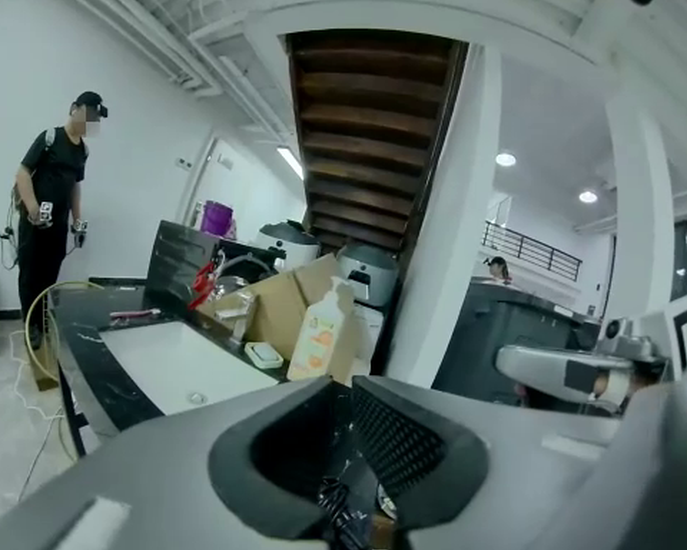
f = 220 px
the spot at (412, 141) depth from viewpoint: 5.3 feet
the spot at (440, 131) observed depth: 4.8 feet
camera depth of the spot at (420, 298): 3.8 feet
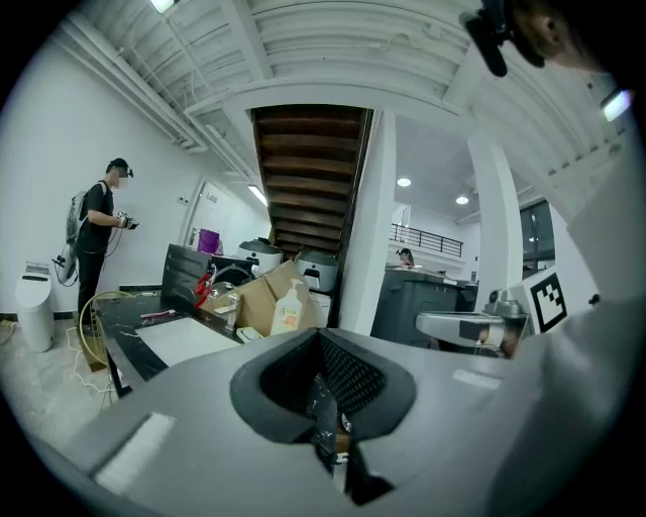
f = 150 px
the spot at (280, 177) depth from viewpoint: 6.5 feet
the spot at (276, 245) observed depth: 9.6 feet
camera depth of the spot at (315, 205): 7.0 feet
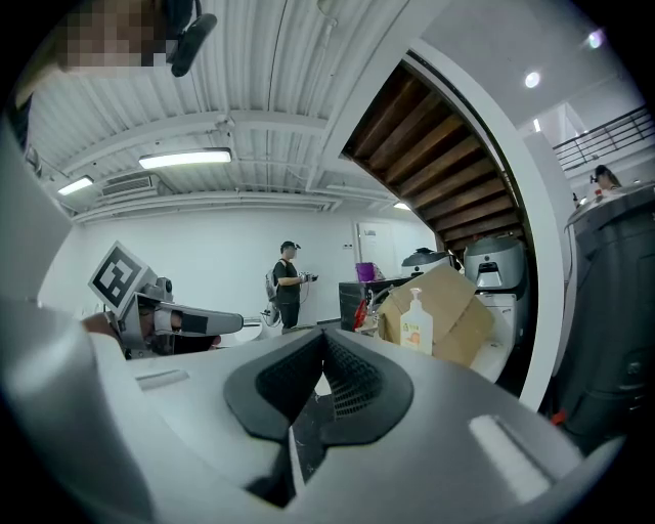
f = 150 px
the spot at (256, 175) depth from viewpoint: 7.5 feet
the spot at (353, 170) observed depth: 6.7 feet
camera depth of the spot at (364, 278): 4.4 feet
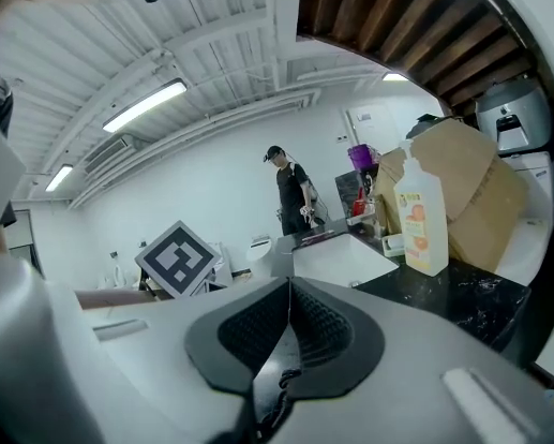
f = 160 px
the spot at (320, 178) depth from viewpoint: 8.5 feet
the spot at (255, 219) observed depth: 9.0 feet
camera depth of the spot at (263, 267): 7.1 feet
